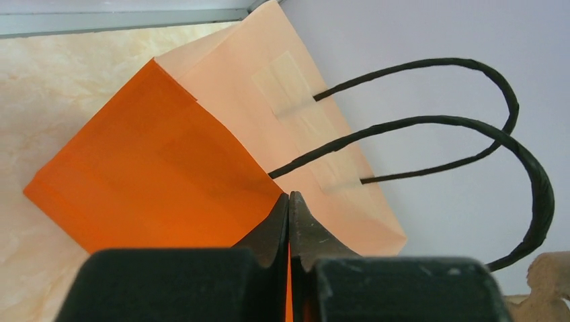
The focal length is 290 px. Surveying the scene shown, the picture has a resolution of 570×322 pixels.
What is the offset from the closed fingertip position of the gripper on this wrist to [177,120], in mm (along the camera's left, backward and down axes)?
(61, -8, -41)

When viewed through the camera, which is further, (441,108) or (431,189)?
(431,189)

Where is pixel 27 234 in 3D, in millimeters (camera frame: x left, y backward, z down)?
(244, -267, 68)

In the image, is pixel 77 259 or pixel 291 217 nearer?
pixel 291 217

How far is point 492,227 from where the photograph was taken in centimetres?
62.1

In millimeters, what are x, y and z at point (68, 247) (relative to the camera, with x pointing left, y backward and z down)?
(221, -287, 86)

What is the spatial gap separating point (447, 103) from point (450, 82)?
0.04 m

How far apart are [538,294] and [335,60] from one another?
0.58 m

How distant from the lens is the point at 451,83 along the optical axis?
0.55 meters

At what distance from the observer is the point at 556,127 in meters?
0.50

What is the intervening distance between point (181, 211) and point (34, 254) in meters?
0.19

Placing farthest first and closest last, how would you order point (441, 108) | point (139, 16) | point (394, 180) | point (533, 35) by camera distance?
1. point (394, 180)
2. point (441, 108)
3. point (533, 35)
4. point (139, 16)

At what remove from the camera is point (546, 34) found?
0.46 metres

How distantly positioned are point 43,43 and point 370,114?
0.56 meters

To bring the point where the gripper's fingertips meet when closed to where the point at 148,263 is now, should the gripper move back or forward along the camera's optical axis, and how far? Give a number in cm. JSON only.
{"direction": "back", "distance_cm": 11.6}

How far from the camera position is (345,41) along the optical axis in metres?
0.61

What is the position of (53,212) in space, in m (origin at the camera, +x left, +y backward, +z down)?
(0.222, -0.270, 0.049)

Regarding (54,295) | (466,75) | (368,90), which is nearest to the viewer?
(54,295)

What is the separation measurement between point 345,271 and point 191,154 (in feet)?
0.49

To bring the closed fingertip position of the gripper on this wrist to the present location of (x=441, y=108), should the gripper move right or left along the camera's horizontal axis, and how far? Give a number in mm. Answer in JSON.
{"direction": "right", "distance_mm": 302}

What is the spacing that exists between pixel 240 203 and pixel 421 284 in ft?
0.51

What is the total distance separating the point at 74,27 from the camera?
35.2 cm

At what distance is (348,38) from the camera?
23.84 inches

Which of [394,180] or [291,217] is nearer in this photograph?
[291,217]

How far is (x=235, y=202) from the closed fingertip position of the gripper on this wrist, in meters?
0.04

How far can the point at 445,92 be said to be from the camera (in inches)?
22.08

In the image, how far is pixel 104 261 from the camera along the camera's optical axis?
3.3cm
